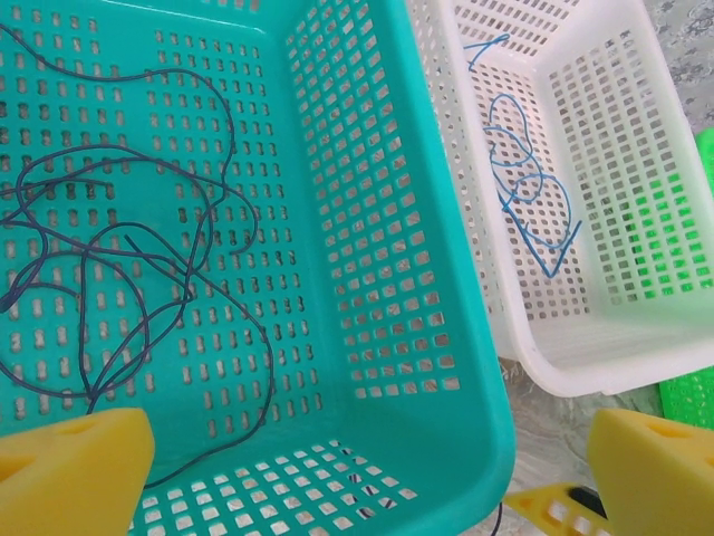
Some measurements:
### Q: in the gripper frame, how should the end effector translate to align with the teal basket at (x=385, y=438) in mm? Format: JSON Count right and down as positive.
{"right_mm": 10, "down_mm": 113}

### Lateral offset direction of the green basket at (x=687, y=395) relative to the TCP: left or right? Format: JSON
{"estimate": "right"}

### Quick one: is the white basket at (x=618, y=323) leftward of the tool tip? Format: JSON
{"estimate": false}

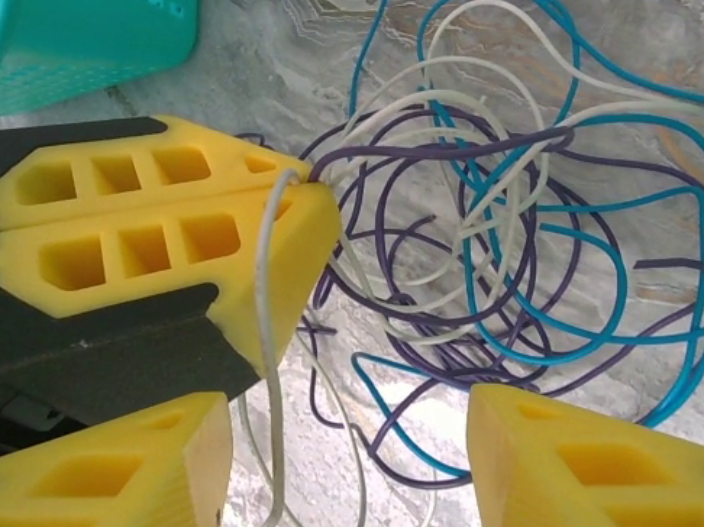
### Q: in the gripper frame, how should the end effector translate to align with the teal basket at (x=23, y=0) in mm? Format: JSON Count right and down as positive.
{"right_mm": -102, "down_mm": -53}

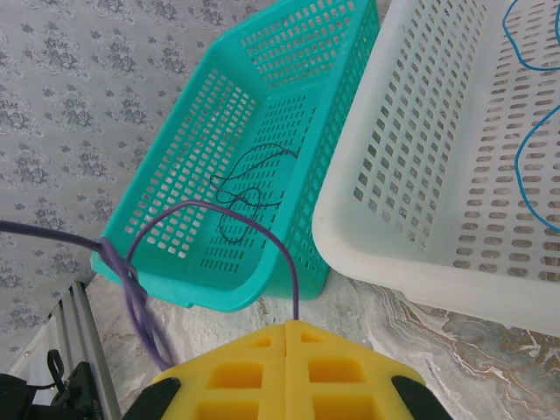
### Q: in the gripper frame, how should the end effector translate to align with the teal basket at (x=276, y=80) in mm? Format: JSON Use signs: + is right and down.
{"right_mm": -5, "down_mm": -32}

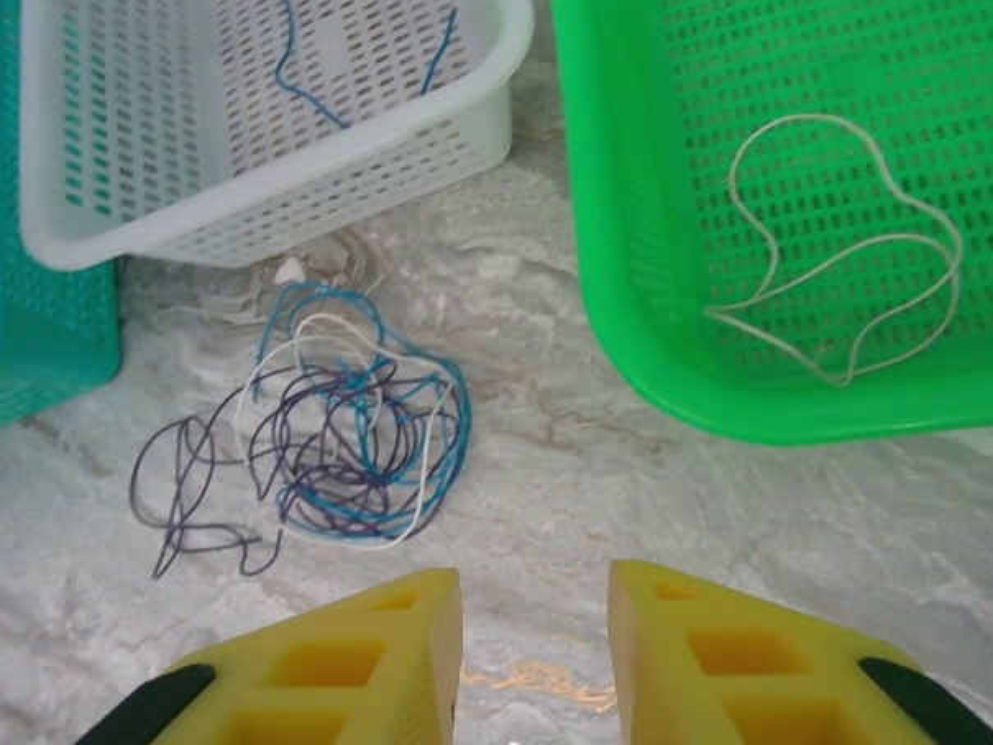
### Q: in the gripper frame, how should the end effector translate to align with the white basket at (x=169, y=150) in mm? Format: JSON Positive means right and down.
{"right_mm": -220, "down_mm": -17}

